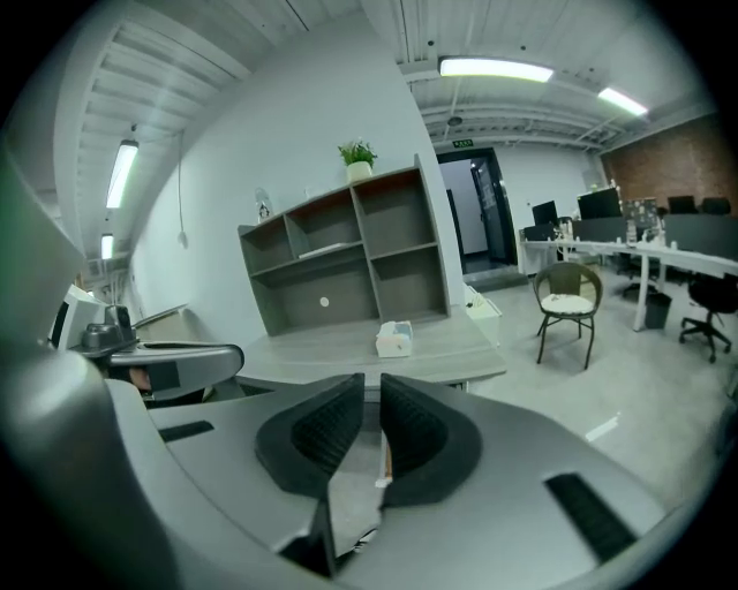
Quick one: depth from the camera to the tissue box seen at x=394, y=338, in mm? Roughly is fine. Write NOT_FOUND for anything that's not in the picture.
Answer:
436 mm
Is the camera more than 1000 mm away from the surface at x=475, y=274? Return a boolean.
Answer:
true
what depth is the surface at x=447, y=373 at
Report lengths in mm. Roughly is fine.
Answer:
333 mm
